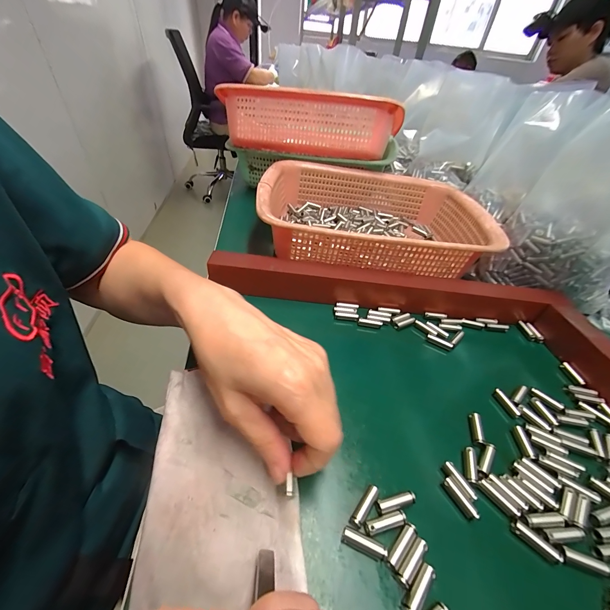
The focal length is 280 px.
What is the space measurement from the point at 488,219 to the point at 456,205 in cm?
7.3

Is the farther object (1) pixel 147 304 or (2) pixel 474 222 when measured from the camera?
(2) pixel 474 222

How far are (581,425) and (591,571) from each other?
10.9 centimetres

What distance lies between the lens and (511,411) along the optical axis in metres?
0.238

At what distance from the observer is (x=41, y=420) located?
0.172 metres

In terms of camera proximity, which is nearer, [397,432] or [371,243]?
[371,243]

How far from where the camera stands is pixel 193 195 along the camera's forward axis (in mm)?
2551

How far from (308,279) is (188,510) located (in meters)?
0.210

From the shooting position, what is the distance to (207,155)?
2.413 m

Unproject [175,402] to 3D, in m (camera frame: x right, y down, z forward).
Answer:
(-0.095, 0.072, 0.208)

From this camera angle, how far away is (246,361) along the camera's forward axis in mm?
154

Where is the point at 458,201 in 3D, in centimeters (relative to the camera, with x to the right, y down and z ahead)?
(23.0, -15.5, 42.5)

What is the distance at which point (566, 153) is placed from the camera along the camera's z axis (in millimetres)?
312

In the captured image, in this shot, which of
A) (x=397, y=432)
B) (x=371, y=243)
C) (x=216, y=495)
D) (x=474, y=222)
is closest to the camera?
(x=216, y=495)

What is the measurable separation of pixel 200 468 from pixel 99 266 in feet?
0.655

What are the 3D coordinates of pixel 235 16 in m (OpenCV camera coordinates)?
(-0.399, -1.670, 1.641)

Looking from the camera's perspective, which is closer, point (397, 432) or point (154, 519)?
point (154, 519)

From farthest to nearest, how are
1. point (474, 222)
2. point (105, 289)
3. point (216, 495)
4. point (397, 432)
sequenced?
point (397, 432) → point (474, 222) → point (105, 289) → point (216, 495)

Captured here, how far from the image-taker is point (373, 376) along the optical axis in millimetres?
516

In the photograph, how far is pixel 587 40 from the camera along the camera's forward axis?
35.81 inches

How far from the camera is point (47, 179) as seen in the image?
0.206m

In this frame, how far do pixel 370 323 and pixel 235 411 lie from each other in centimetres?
18.2

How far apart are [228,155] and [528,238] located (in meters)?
2.498
